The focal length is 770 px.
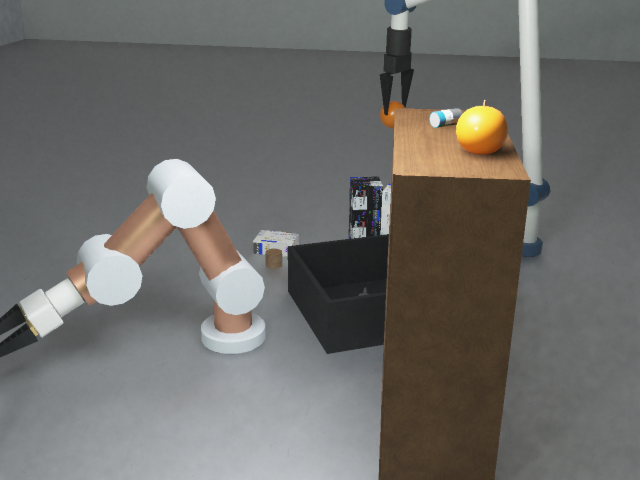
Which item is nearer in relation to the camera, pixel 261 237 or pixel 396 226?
pixel 396 226

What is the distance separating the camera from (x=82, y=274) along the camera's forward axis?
1.471 metres

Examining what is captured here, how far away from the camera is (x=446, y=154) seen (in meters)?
1.130

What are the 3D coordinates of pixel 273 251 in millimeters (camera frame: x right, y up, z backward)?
(-120, -30, -2003)

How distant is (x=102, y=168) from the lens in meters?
2.746

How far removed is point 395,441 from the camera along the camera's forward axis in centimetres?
121.0

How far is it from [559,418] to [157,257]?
1113 mm

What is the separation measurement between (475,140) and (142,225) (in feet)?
2.226

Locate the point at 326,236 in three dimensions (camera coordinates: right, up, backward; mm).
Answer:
(18, 10, -2194)

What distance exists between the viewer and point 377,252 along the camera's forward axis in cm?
190.0

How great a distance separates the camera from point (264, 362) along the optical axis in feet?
5.195

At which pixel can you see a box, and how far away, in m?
(365, 207), 2.031 m

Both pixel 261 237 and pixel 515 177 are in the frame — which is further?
pixel 261 237

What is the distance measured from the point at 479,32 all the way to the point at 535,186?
3131mm

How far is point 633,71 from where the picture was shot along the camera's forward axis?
448.6 cm

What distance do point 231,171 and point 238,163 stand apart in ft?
0.311

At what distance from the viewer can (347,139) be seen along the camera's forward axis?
311.6 centimetres

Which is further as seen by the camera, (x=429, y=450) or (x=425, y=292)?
(x=429, y=450)
